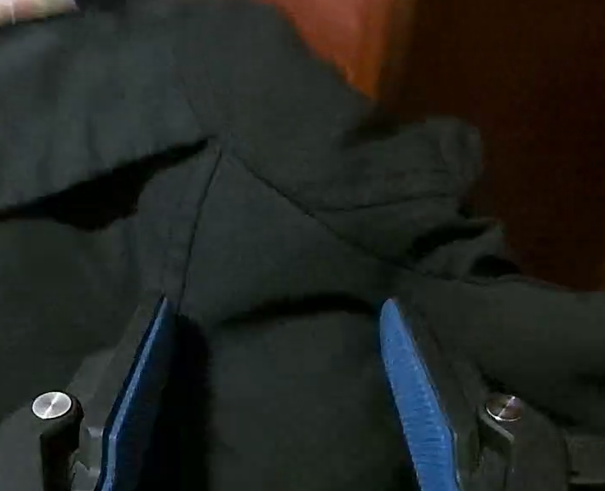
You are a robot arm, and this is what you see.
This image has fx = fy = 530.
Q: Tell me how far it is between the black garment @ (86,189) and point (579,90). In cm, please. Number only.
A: 58.5
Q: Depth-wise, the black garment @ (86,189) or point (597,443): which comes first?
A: point (597,443)
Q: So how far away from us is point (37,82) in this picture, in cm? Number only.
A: 16.3
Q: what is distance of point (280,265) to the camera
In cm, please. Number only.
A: 13.2
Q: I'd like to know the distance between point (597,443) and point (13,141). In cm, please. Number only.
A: 17.5
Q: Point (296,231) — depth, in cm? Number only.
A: 13.7
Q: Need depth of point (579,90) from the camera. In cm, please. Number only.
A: 54.4
